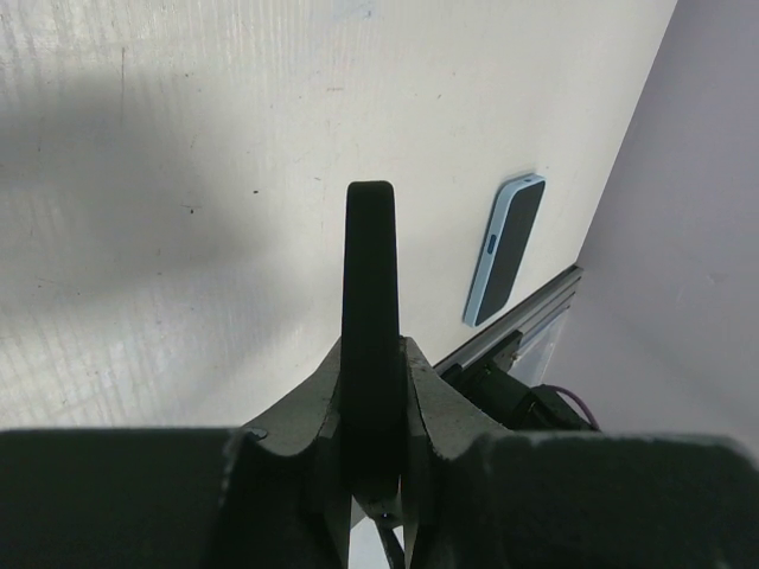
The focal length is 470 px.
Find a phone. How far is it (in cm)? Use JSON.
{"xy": [517, 202], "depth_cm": 39.9}
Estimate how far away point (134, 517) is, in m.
0.030
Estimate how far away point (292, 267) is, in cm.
25.3
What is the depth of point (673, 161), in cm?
60.7
